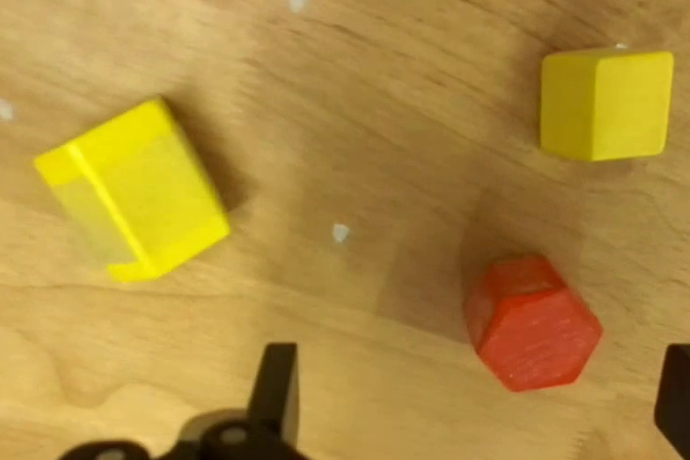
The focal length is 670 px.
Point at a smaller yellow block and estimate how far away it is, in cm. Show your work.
Pixel: (605, 84)
Endpoints: (604, 159), (607, 48)
Span in the image = sqrt((607 - 604)^2 + (159 - 48)^2) = 111 px
Actual span ≈ 2.7 cm
Distance from the camera = focal length * actual span / span in the image = 670 * 2.7 / 111 = 16.3 cm
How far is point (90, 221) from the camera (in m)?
0.181
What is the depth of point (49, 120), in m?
0.201
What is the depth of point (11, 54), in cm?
19.2
